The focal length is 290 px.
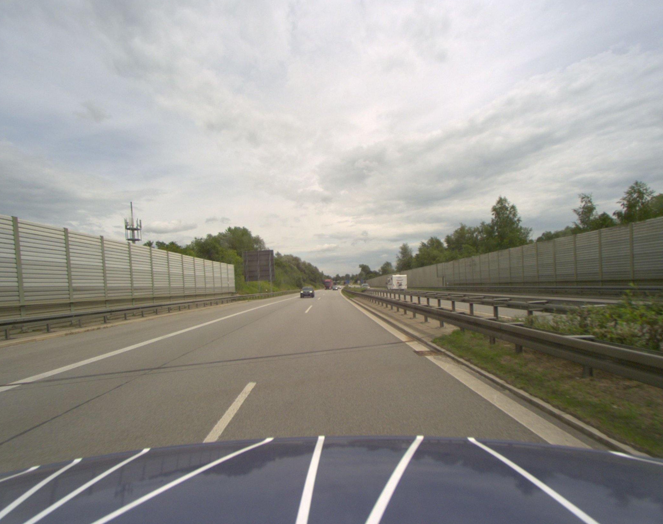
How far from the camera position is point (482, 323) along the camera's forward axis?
8.76 m

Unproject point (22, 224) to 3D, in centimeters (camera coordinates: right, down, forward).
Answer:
(-1139, -134, 1050)

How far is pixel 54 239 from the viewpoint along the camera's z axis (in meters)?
11.7

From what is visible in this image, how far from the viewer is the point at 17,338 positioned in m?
9.53

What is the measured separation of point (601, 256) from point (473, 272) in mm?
17831

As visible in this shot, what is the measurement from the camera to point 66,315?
38.6 feet

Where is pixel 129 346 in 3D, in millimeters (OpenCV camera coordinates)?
(-5963, 2504, 8165)

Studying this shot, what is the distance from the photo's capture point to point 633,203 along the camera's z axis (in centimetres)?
3976

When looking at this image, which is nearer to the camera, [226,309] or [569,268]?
[226,309]

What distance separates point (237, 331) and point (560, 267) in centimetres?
2593

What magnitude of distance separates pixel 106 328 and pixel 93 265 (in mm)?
3762

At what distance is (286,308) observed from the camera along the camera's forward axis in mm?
20563

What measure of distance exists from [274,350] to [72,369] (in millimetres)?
4301

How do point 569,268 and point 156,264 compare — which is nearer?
point 156,264

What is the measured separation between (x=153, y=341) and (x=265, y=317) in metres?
6.65

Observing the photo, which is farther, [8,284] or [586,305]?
[586,305]

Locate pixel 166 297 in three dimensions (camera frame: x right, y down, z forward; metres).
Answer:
(-11.18, 2.44, 19.13)

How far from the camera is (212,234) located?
7516 centimetres

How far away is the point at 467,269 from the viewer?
132ft

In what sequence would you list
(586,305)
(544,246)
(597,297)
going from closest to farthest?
(586,305)
(597,297)
(544,246)

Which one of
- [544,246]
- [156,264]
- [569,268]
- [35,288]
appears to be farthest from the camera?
[544,246]

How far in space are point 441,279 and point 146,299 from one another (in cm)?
4465

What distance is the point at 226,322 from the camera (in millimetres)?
13656
